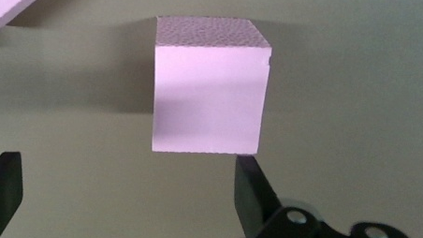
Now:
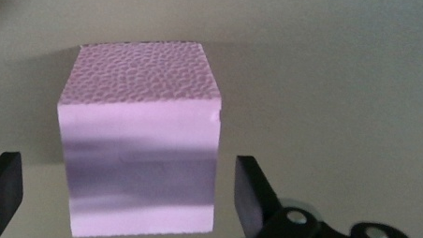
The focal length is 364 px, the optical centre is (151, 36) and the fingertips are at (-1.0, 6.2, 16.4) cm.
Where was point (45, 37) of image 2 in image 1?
[129, 9]
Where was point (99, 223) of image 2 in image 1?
[173, 141]
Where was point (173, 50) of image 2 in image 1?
[229, 22]
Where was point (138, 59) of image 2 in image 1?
[204, 25]
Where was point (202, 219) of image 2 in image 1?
[250, 142]
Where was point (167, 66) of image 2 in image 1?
[227, 30]
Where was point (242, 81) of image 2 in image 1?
[279, 51]
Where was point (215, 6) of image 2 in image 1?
out of view
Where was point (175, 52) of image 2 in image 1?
[231, 23]
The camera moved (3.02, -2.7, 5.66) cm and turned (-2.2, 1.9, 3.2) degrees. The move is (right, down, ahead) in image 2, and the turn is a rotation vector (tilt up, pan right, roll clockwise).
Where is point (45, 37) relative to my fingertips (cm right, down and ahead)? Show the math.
Match in image 1: (129, 9)
Lens distortion: small
With the camera's turn undone = (129, 9) rotated by (2.2, -1.9, -3.2) degrees = (115, -4)
Disparity in x = 115 - 45 = 70 px
Pixels from centre = 115 - 151 = -36 px
Depth = (focal length * move right - pixels from centre * move ahead) / disparity = (364 * 3.02 - (-36) * 5.66) / 70 = (1099.28 - (-203.76)) / 70 = 1303.04 / 70 = 18.6 cm
Right of the camera = (x - centre x) * depth / focal length = (45 - 151) * 18.6 / 364 = -5.4 cm
Down from the camera = (y - centre y) * depth / focal length = (37 - 36) * 18.6 / 364 = 0.1 cm
Offset = (right, down, depth) - fingertips = (-5.4, 0.1, 18.6) - (-1.0, 6.2, 16.4) = (-4.4, -6.1, 2.2) cm
Between the fingers? no
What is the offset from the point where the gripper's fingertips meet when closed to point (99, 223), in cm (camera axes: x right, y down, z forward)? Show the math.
Match in image 1: (173, 141)
Lens distortion: small
With the camera's turn undone = (173, 141) rotated by (2.2, -1.9, -3.2) degrees = (166, 125)
Disparity in y = 125 - 223 = -98 px
Pixels from centre = 125 - 36 = 89 px
Depth = (focal length * move down - pixels from centre * move ahead) / disparity = (364 * (-2.7) - 89 * 5.66) / (-98) = (-982.8 - 503.74) / (-98) = -1486.54 / (-98) = 15.2 cm
Right of the camera = (x - centre x) * depth / focal length = (99 - 151) * 15.2 / 364 = -2.2 cm
Down from the camera = (y - centre y) * depth / focal length = (223 - 36) * 15.2 / 364 = 7.8 cm
Offset = (right, down, depth) - fingertips = (-2.2, 7.8, 15.2) - (-1.0, 6.2, 16.4) = (-1.2, 1.6, -1.2) cm
Between the fingers? maybe
